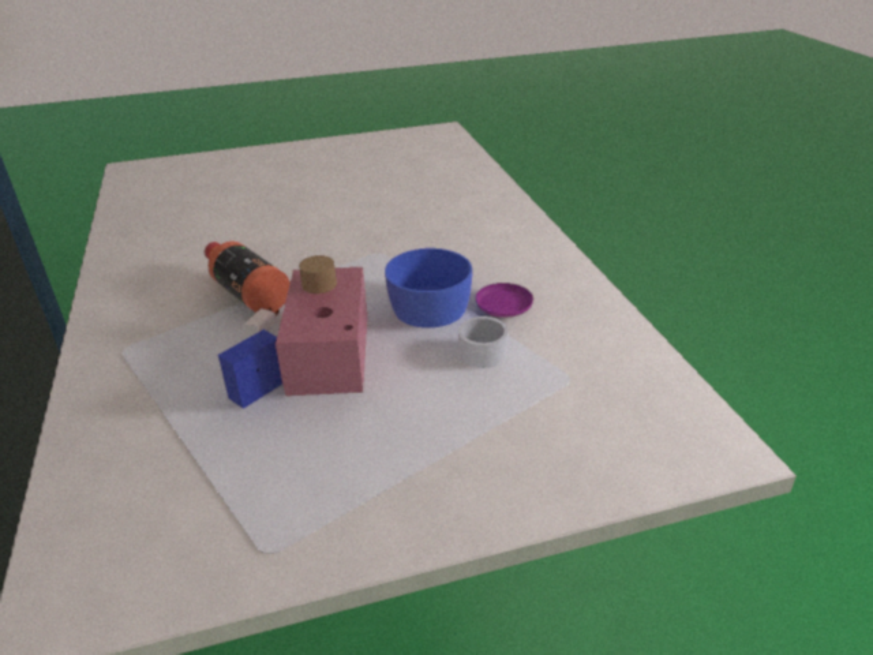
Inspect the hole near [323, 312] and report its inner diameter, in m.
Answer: 0.025 m.
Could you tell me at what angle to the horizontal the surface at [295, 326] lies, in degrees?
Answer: 0 deg.
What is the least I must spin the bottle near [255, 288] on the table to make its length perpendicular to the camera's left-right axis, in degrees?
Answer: 41 deg.
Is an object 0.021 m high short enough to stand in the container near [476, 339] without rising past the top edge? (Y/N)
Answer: Y.
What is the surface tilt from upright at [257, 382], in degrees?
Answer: 0 deg.
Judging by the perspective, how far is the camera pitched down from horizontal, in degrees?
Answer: 35 deg.
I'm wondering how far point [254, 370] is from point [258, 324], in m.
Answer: 0.134 m.
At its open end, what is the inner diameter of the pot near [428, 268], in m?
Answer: 0.114 m.
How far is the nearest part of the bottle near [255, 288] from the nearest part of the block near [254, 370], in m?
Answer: 0.123 m.
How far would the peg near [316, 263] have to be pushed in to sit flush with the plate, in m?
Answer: 0.031 m.
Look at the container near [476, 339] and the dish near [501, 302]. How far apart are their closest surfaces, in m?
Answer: 0.052 m.
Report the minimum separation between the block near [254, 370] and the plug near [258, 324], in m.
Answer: 0.076 m.
